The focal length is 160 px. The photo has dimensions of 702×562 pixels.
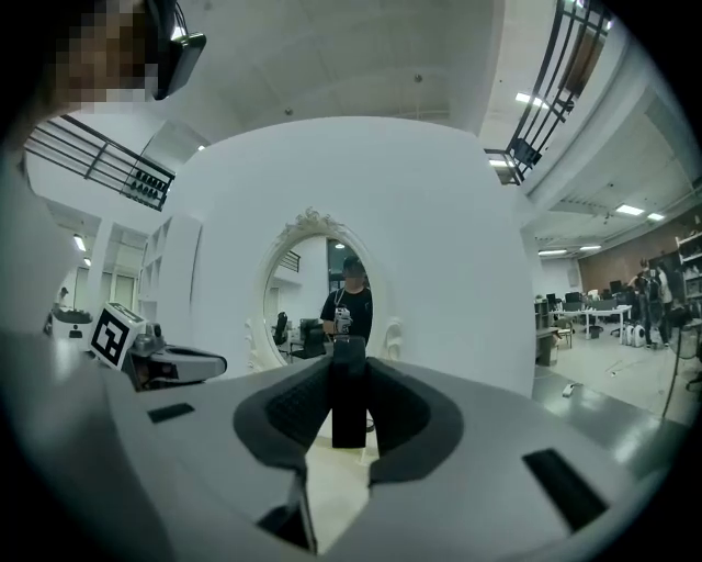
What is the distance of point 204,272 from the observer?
881 millimetres

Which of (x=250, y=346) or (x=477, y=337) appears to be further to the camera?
(x=250, y=346)

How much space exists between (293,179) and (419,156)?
24.40 inches

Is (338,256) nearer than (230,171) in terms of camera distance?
Yes

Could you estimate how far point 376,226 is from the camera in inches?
23.17

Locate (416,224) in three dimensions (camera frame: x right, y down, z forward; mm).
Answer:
(239, -196, 556)

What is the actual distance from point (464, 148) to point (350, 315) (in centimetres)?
92.2

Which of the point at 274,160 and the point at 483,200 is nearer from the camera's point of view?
the point at 483,200

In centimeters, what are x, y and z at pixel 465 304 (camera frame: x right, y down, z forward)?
(37.9, 8.5, 47.5)

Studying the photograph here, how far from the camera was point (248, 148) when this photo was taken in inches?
40.33

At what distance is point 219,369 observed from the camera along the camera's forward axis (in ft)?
0.582

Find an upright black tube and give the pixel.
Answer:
(349, 401)

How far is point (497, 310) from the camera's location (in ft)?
1.462

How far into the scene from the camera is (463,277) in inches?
19.34

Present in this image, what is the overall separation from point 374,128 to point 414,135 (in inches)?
8.50

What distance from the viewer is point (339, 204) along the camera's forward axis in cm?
64.6

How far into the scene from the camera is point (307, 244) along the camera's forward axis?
672 mm

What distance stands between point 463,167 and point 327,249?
694 millimetres
